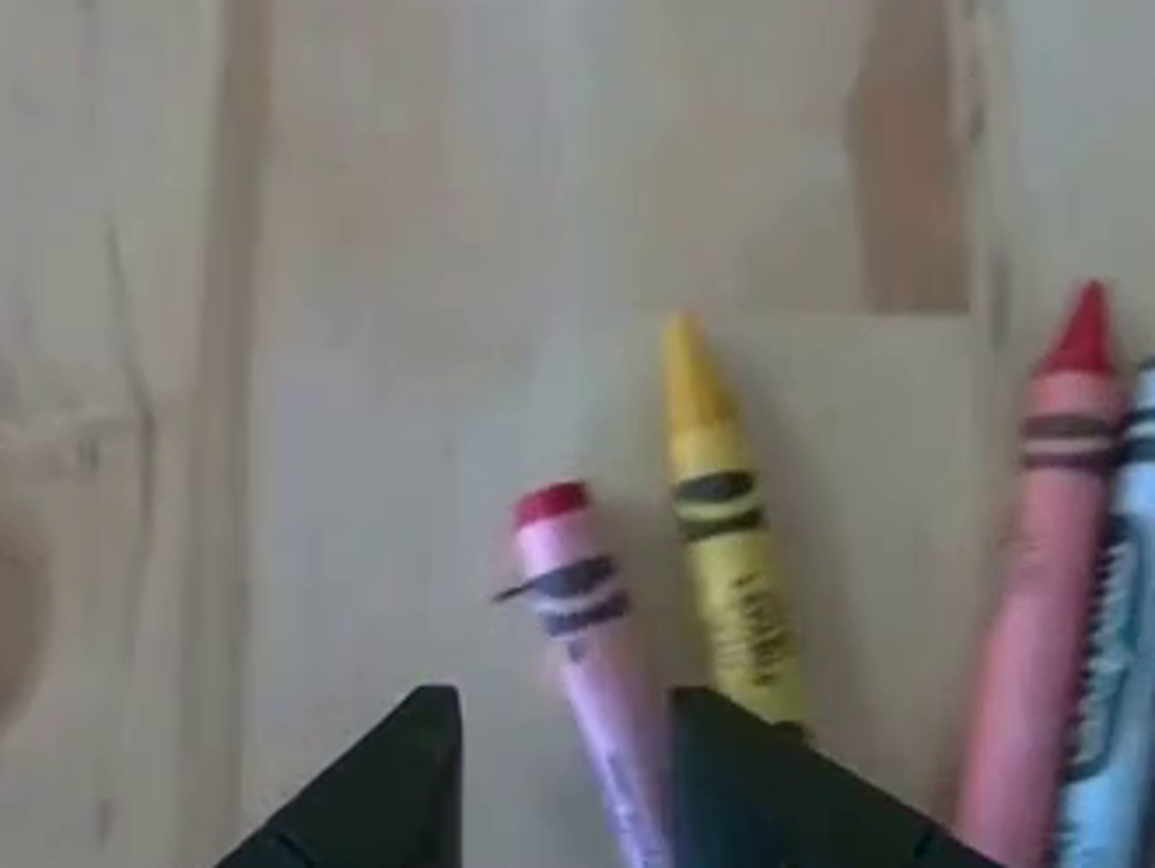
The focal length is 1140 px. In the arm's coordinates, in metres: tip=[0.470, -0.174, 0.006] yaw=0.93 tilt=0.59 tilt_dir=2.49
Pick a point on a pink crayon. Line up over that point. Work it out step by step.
Pink crayon: at (596, 698)
Going straight down, the gripper lands at: (568, 752)
Error right in the image ≈ 0.003 m
Error up in the image ≈ 0.006 m
Image right, in the arm's axes = (cos(yaw), sin(yaw)) = (cos(0.93), sin(0.93)) = (0.598, 0.802)
Image up, in the arm's axes = (-sin(yaw), cos(yaw)) = (-0.802, 0.598)
Move = error right × image right + error up × image up = 0.003 × (0.598, 0.802) + 0.006 × (-0.802, 0.598) = (-0.003, 0.006) m
Goal = tip + move = (0.470, -0.174) + (-0.003, 0.006) = (0.467, -0.168) m
Length of the move = √((-0.003)² + 0.006²) = 0.007 m
Lined up before moving (within 0.02 m)? 0.007 < 0.02, so yes
